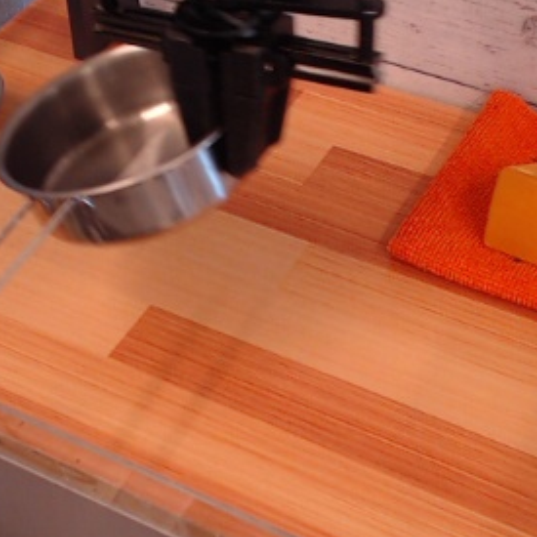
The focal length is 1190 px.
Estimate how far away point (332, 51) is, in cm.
38.4
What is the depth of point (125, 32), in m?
0.405
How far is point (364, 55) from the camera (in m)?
0.376
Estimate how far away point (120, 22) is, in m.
0.404
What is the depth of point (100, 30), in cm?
40.9
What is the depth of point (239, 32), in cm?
39.4
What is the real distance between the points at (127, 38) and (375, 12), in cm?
9.2
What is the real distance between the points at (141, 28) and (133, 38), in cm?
0.5
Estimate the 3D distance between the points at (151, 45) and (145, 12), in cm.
1.2
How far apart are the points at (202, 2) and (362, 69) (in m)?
0.055
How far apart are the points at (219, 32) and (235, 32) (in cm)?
0.5
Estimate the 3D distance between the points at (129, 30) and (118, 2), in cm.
1.0
